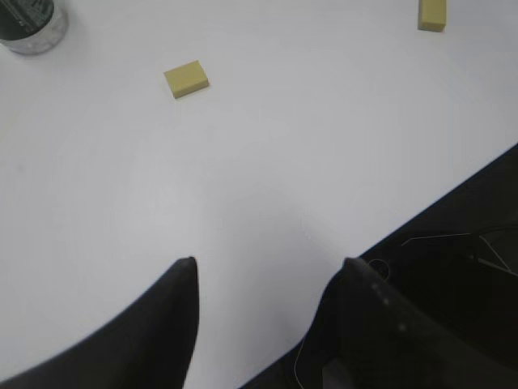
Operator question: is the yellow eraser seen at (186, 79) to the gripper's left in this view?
yes
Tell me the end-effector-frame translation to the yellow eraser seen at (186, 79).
Move the gripper 65 mm left, 32 mm up and 242 mm forward.
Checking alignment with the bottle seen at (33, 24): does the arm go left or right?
Should be left.
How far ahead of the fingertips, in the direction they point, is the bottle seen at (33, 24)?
The bottle seen at (33, 24): 244 mm.
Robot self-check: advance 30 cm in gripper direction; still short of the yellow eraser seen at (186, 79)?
no
